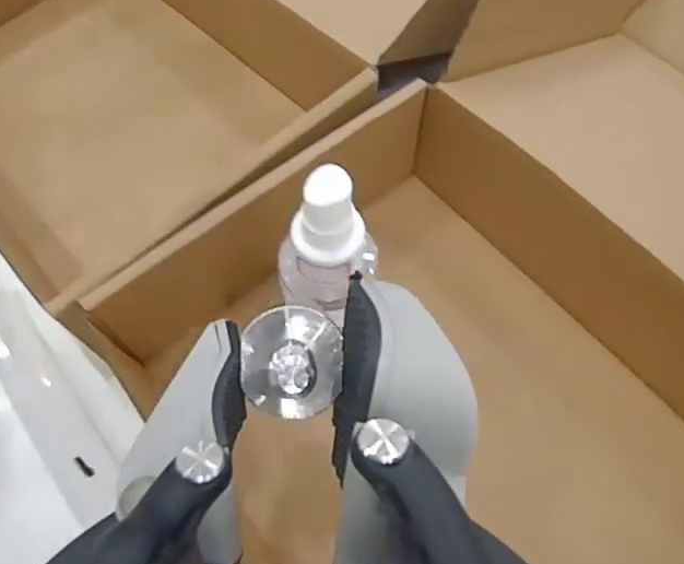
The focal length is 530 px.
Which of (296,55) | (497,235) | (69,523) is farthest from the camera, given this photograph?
(296,55)

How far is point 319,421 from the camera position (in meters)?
0.265

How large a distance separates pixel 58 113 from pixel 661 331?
0.402 m

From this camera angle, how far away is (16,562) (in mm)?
236

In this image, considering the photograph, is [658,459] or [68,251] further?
[68,251]

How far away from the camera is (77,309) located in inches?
9.15

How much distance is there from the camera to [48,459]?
260mm

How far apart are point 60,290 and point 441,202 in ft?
0.769

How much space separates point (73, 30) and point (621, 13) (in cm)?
40.4

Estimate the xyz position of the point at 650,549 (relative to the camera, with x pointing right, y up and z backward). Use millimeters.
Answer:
(142, -124, -236)

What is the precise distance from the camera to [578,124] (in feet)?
0.950

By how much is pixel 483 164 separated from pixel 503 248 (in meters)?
0.051

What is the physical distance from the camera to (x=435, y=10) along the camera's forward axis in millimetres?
282

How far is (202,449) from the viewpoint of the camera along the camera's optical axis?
0.086 m

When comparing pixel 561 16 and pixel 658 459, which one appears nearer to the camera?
pixel 658 459

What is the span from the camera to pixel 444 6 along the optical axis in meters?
0.282

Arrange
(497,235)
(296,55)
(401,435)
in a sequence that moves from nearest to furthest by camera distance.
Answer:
(401,435) < (497,235) < (296,55)

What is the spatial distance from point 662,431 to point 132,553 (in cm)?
27.3

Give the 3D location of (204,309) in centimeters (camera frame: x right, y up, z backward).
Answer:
(-7.8, -1.6, -28.3)

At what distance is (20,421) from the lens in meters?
0.269

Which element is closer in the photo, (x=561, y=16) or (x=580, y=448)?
(x=580, y=448)

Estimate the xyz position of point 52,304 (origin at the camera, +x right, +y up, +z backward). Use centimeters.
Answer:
(-13.3, -1.0, -22.7)

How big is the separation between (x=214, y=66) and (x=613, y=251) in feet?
0.965
